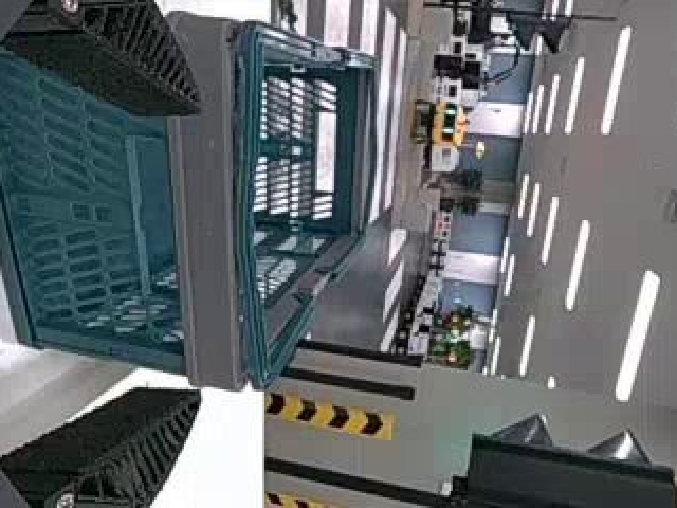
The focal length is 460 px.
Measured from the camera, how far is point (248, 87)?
21.5 centimetres

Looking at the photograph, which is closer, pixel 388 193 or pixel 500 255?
pixel 388 193

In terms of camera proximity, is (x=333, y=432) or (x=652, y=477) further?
(x=333, y=432)

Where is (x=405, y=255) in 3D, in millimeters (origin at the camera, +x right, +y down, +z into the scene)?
(1270, 19, 8599)

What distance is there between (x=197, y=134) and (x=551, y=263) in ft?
27.055

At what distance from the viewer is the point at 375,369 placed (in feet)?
10.292

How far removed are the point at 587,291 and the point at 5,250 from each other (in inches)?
239.79

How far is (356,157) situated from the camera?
0.492m

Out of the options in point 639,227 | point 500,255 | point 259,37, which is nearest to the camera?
point 259,37

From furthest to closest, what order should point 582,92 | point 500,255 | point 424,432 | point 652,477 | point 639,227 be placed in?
point 500,255 → point 582,92 → point 639,227 → point 424,432 → point 652,477

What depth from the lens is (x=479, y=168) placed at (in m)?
11.058

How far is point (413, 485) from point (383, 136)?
366.3 cm

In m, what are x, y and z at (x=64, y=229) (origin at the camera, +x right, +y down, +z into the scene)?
(-0.154, -0.014, 0.270)

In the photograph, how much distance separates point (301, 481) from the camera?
2702mm

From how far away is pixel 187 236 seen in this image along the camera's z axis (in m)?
0.237

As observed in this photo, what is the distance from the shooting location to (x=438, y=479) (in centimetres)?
246.1

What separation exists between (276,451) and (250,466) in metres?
2.174

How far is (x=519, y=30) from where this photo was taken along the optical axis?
5.531 m

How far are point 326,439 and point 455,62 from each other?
749.0 centimetres

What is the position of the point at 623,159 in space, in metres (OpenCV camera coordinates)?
(3.129, -1.038, 4.783)

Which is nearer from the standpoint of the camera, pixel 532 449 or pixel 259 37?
pixel 259 37

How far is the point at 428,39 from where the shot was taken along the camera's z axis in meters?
6.001

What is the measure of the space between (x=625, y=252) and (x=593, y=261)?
100.0cm
